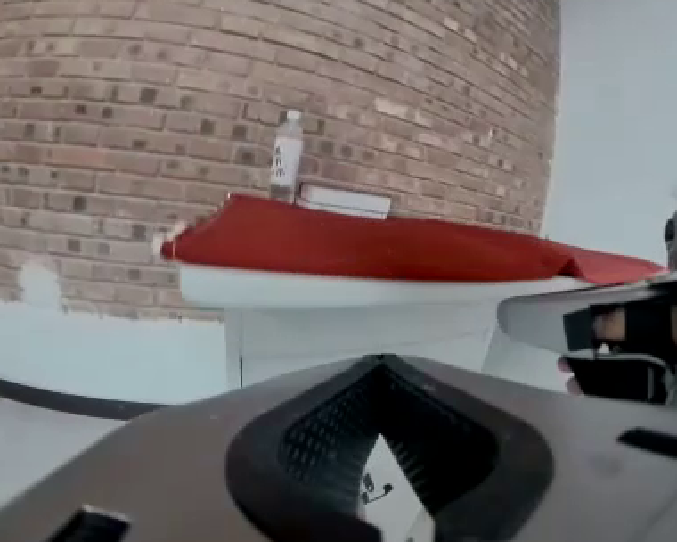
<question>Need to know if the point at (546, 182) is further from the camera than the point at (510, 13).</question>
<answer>yes</answer>
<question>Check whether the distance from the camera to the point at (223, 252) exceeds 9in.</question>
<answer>no</answer>
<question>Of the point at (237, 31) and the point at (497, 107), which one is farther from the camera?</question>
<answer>the point at (497, 107)</answer>
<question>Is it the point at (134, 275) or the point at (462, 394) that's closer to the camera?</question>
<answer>the point at (462, 394)</answer>
